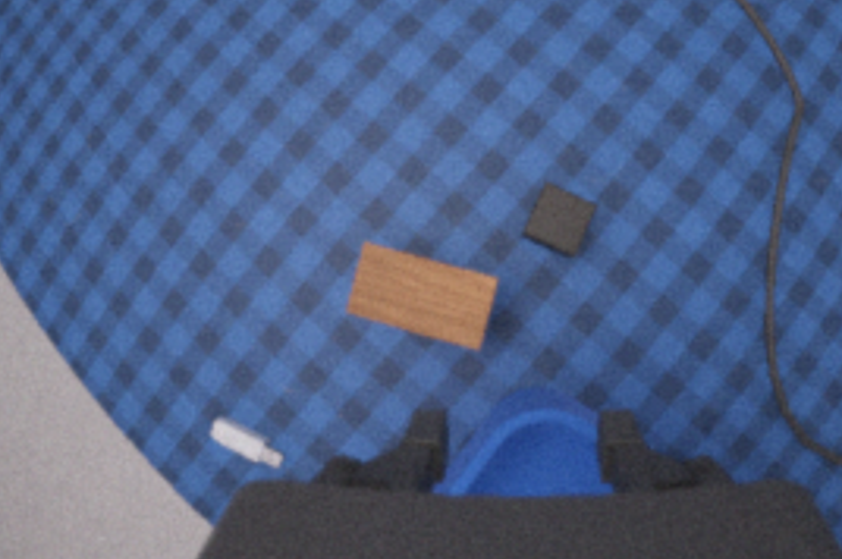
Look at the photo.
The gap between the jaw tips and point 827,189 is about 264 mm.
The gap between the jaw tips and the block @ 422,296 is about 124 mm.
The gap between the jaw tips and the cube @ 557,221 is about 144 mm.
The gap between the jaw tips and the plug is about 211 mm.
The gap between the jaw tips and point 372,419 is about 175 mm.
